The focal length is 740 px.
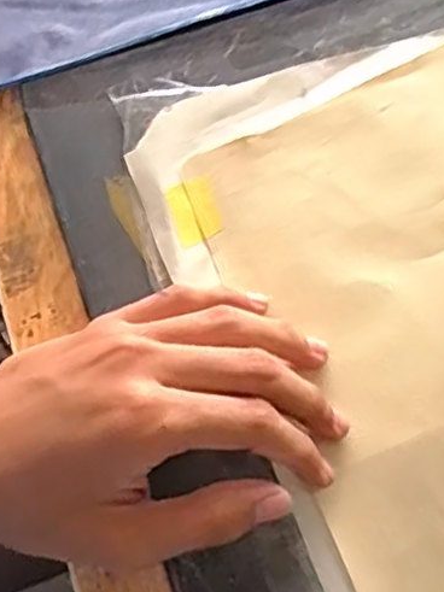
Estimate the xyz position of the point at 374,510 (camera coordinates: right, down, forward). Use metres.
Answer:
(0.057, 0.079, 0.304)

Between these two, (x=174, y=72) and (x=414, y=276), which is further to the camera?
(x=174, y=72)

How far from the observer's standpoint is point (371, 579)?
0.976ft

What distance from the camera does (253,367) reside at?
279 millimetres

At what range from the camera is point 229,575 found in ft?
0.977

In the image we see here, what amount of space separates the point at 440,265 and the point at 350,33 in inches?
5.21

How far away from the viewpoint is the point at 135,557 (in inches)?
10.64

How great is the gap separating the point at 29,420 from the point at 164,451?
0.050 metres

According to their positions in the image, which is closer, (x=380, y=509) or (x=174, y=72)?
(x=380, y=509)

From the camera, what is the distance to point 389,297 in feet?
1.071

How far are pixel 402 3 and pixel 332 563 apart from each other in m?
0.270

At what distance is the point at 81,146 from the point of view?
349mm

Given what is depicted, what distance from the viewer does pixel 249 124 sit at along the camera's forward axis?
353 mm

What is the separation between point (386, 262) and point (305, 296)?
0.039 m

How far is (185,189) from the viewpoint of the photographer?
341 mm

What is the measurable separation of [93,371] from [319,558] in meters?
0.110

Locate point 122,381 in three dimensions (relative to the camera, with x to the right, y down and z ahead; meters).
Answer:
(-0.035, 0.029, 0.265)

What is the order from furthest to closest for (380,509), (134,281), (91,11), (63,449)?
1. (91,11)
2. (134,281)
3. (380,509)
4. (63,449)

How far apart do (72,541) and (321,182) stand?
0.182m

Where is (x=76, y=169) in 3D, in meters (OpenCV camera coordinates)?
(-0.069, -0.060, 0.346)

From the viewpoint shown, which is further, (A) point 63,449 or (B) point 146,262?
(B) point 146,262

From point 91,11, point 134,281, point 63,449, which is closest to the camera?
point 63,449

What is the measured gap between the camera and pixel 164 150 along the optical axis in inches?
13.60
